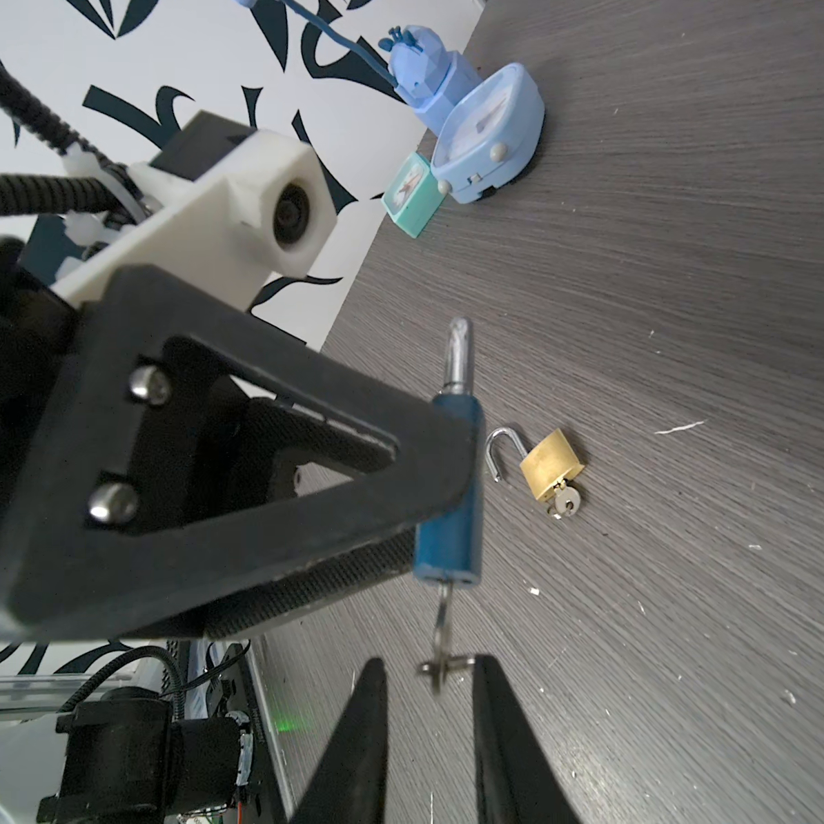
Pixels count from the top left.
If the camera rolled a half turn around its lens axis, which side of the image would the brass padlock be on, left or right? left
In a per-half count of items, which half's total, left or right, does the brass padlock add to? right
